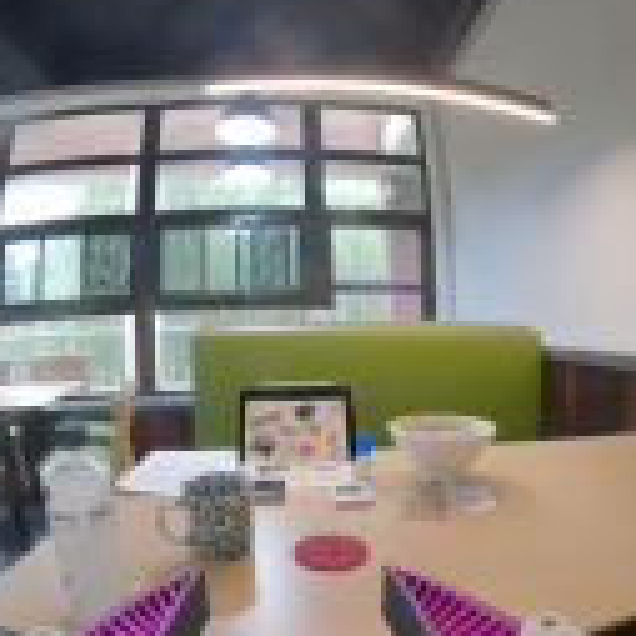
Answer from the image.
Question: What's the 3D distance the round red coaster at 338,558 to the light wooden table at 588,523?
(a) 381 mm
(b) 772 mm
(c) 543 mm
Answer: a

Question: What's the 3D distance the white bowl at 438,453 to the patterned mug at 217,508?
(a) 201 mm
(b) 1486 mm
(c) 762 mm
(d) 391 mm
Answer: d

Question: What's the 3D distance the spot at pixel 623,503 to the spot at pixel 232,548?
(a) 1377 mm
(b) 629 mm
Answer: b

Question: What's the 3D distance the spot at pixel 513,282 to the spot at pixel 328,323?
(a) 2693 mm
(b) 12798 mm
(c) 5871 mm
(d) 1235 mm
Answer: d

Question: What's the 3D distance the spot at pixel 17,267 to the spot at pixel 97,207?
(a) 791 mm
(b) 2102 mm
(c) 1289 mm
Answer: a

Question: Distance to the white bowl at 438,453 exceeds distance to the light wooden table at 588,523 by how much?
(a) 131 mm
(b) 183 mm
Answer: b

